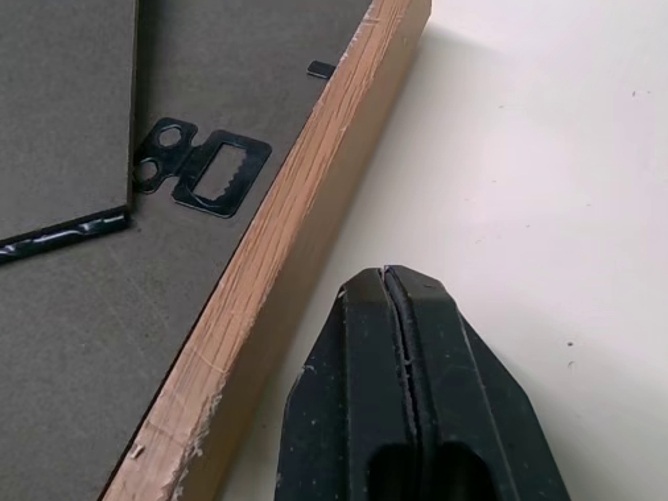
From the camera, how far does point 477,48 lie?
0.158m

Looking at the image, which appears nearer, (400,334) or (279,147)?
(400,334)

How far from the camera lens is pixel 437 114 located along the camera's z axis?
5.85 inches

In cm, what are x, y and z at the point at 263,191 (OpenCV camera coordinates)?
(-1.5, -1.3, 11.1)

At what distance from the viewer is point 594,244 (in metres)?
0.119

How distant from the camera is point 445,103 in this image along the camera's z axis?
0.150 meters

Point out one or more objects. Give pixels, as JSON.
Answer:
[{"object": "metal hanger", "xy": [203, 166]}]

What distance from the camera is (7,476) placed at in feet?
0.288

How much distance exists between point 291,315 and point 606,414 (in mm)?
64

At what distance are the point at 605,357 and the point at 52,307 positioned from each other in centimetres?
11.2

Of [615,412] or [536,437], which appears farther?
[615,412]

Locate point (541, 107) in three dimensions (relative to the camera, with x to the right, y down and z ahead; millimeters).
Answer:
(57, -40, 143)

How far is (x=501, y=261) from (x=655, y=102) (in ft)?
0.218

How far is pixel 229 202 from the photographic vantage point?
11.2 cm

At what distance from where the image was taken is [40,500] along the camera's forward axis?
0.276ft

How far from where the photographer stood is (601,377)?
104 millimetres

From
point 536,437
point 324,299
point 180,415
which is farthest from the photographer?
point 324,299

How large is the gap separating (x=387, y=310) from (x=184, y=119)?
0.081 meters
